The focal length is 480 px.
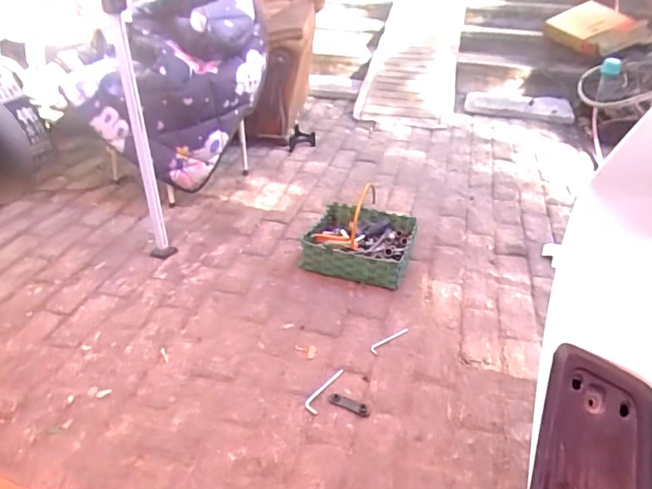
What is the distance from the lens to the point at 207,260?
155.2 cm

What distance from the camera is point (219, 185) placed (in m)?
2.06

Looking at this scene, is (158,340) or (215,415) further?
(158,340)

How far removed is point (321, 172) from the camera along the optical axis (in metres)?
2.14

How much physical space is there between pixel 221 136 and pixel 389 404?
1.13 meters

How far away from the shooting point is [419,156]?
2260 millimetres

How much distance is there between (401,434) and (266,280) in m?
0.65

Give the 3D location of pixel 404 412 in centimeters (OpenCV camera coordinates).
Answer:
(17.8, 37.9, 107.7)

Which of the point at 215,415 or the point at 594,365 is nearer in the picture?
the point at 594,365

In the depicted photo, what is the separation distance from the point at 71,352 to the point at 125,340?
0.408 feet

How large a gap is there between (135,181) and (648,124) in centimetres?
197.3

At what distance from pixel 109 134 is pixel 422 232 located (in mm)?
1136

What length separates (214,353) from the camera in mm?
1220

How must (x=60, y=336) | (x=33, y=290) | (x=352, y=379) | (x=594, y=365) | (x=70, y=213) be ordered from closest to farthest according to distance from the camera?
1. (x=594, y=365)
2. (x=352, y=379)
3. (x=60, y=336)
4. (x=33, y=290)
5. (x=70, y=213)

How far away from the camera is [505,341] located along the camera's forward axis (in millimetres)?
1257

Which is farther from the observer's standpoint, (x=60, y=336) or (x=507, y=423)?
(x=60, y=336)

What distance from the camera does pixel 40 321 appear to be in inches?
52.88

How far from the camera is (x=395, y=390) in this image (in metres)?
1.12

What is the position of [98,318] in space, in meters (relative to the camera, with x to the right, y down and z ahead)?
(-0.600, 0.196, 1.313)

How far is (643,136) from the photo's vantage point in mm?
335

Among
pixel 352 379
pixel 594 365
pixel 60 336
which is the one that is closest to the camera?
pixel 594 365

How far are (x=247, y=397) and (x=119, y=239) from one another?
83.9 cm

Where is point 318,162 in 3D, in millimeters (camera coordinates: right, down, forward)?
(-31, -370, 2180)
